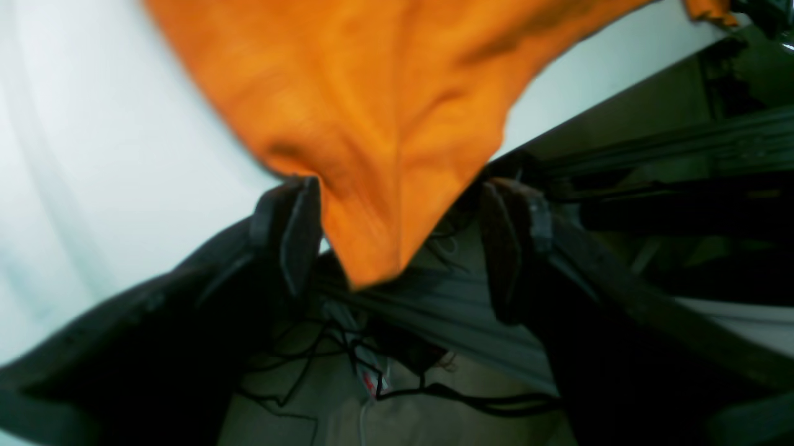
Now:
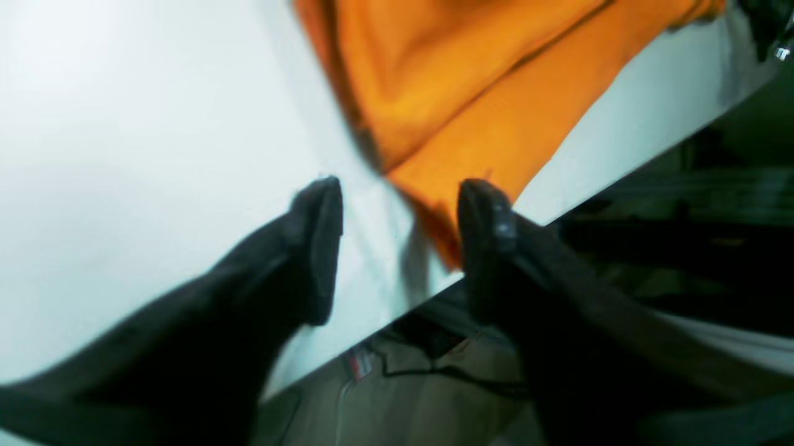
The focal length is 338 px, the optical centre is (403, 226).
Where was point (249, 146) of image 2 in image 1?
out of view
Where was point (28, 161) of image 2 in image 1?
out of view
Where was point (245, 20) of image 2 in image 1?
out of view
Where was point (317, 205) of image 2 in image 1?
on the gripper
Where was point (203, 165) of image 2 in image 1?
out of view
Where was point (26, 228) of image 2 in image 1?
out of view
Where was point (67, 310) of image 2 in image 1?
out of view
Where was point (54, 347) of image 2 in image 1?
out of view
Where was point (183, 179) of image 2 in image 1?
out of view
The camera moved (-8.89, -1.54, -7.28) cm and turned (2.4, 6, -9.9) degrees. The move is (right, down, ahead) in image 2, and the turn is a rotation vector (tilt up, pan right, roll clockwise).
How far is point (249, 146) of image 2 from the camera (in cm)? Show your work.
In image 1: out of view, so can't triangulate
Estimated depth: about 11.1 cm
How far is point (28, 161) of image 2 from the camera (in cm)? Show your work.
In image 1: out of view, so can't triangulate
Estimated depth: about 8.2 cm
